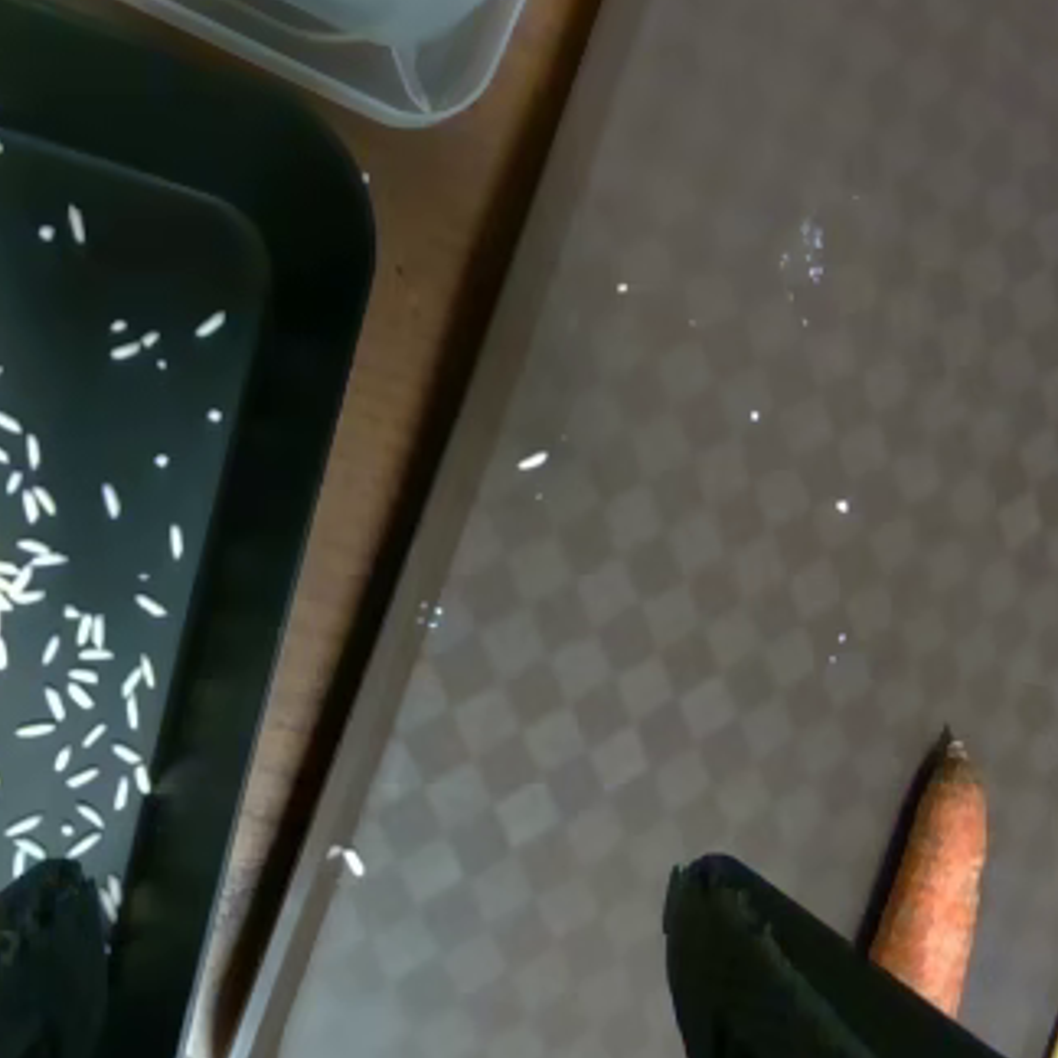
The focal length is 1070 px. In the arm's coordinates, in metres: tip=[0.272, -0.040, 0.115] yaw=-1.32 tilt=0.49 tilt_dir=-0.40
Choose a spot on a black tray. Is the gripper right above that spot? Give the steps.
Black tray: at (226, 171)
Where the gripper would land: (183, 665)
Gap right in the image ≈ 0.008 m
Gap up in the image ≈ 0.094 m
Image right, in the arm's axes = (cos(yaw), sin(yaw)) = (cos(-1.32), sin(-1.32)) = (0.248, -0.969)
Image up, in the arm's axes = (-sin(yaw), cos(yaw)) = (0.969, 0.248)
Move = gap right * image right + gap up * image up = 0.008 * (0.248, -0.969) + 0.094 * (0.969, 0.248) = (0.093, 0.016) m
New position = tip + move = (0.272, -0.040) + (0.093, 0.016) = (0.365, -0.024) m
Length of the move = sqrt(0.093^2 + 0.016^2) = 0.094 m
Lined up (within 0.02 m)? 0.094 >= 0.02, so no
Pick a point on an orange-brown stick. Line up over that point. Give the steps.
Orange-brown stick: at (932, 909)
Where the gripper would land: (183, 665)
Gap right in the image ≈ 0.176 m
Gap up in the image ≈ -0.066 m
Image right, in the arm's axes = (cos(yaw), sin(yaw)) = (cos(-1.32), sin(-1.32)) = (0.248, -0.969)
Image up, in the arm's axes = (-sin(yaw), cos(yaw)) = (0.969, 0.248)
Move = gap right * image right + gap up * image up = 0.176 * (0.248, -0.969) + (-0.066) * (0.969, 0.248) = (-0.020, -0.187) m
New position = tip + move = (0.272, -0.040) + (-0.020, -0.187) = (0.252, -0.227) m
Length of the move = sqrt((-0.020)^2 + (-0.187)^2) = 0.188 m
Already lined up (within 0.02 m)? 0.188 >= 0.02, so no
